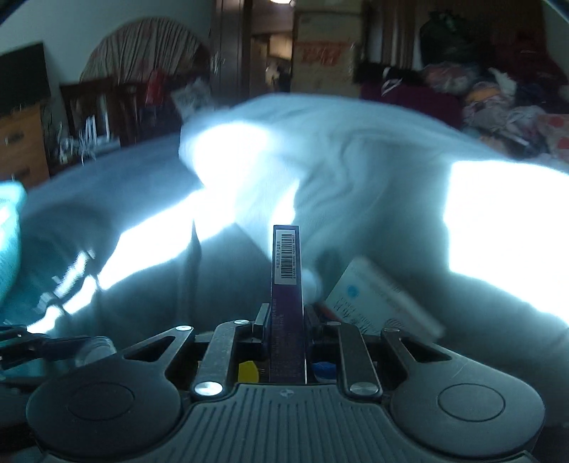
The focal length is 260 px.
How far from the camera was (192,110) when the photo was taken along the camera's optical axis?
5.886 ft

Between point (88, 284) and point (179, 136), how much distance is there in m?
0.907

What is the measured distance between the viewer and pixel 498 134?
0.905 metres

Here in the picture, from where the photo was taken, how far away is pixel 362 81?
1.247 m

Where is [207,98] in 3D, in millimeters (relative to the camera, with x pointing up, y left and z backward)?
(1227, 645, -1856)

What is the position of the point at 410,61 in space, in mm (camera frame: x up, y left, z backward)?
(1296, -863, -1358)

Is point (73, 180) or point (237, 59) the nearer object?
point (73, 180)

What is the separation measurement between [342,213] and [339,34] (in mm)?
1593

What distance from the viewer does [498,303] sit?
15.6 cm

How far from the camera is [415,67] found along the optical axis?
53.60 inches

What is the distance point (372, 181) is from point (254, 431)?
0.280 m

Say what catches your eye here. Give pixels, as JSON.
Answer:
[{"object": "slim purple carton", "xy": [285, 285]}]

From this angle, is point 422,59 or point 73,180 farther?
point 422,59

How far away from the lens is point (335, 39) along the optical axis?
1.223 metres

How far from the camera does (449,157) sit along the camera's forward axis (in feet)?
0.811

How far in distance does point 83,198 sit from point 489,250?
68.1 centimetres

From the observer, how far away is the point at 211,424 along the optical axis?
0.045 m

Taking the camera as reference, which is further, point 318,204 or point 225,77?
point 225,77
